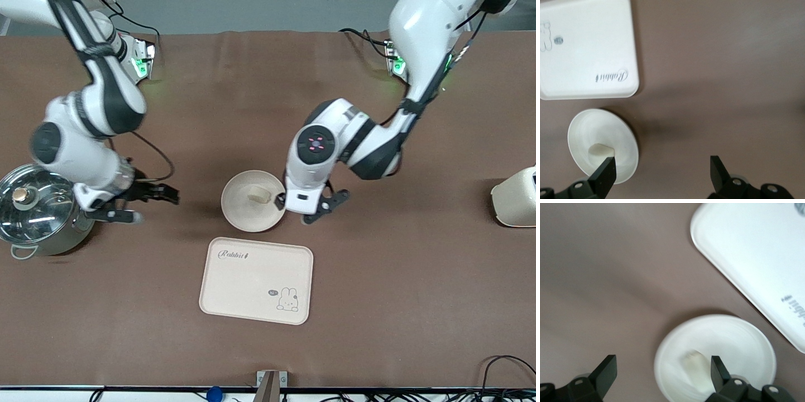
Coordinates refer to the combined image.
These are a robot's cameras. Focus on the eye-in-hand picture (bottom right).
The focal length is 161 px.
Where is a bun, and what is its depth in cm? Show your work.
Position in the image: (694, 362)
Opposite edges: (689, 352), (710, 389)
Size in pixels = sqrt((710 - 689)**2 + (389 - 352)**2) = 43 px
Actual size ~ 7.3 cm
Depth = focal length * actual size / size in pixels = 161 * 7.3 / 43 = 27.3 cm
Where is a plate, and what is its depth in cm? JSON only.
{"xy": [739, 339], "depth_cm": 27.3}
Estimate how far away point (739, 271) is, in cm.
24.8
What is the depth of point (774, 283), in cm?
25.1
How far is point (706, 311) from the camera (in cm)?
27.1
